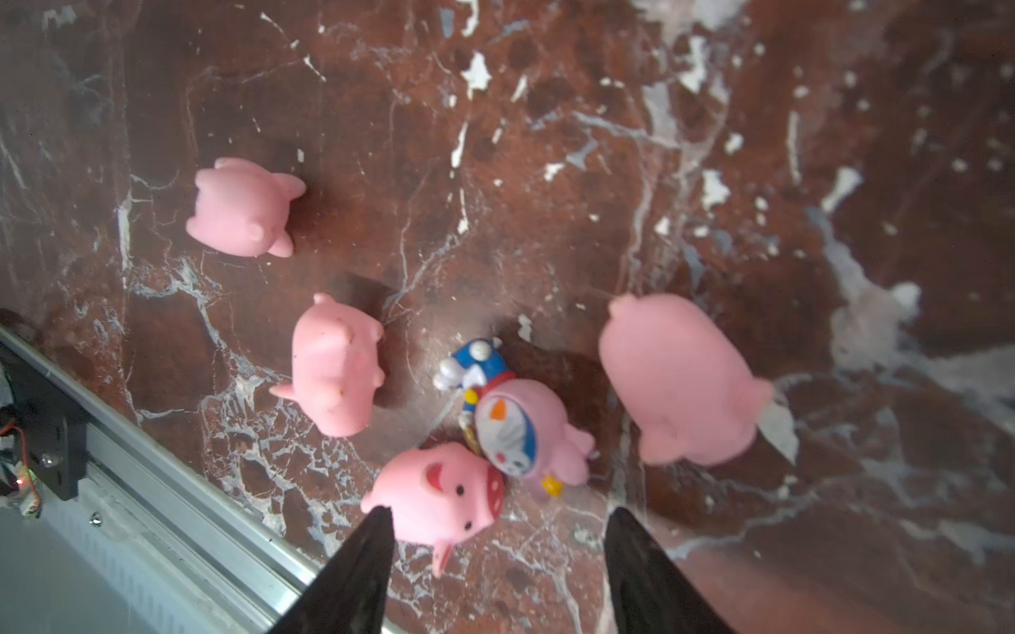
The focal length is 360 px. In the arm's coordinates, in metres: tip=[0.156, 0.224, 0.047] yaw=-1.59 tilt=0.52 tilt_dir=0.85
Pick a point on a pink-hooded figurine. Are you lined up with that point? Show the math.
Pink-hooded figurine: at (516, 428)
Going straight down, the gripper lands at: (533, 452)
Gap right in the image: about 0.002 m
Gap up in the image: about 0.020 m
Image right, in the arm's axes = (cos(yaw), sin(yaw)) = (cos(-1.59), sin(-1.59)) = (-0.019, -1.000)
Image up, in the arm's axes = (-sin(yaw), cos(yaw)) = (1.000, -0.019)
Move = gap right * image right + gap up * image up = 0.002 * (-0.019, -1.000) + 0.020 * (1.000, -0.019) = (0.020, -0.002) m
New position = tip + move = (0.156, 0.224) + (0.020, -0.002) = (0.176, 0.222) m
Length of the move = sqrt(0.020^2 + (-0.002)^2) = 0.02010 m
Lined up (within 0.02 m)? 0.02010 >= 0.02, so no
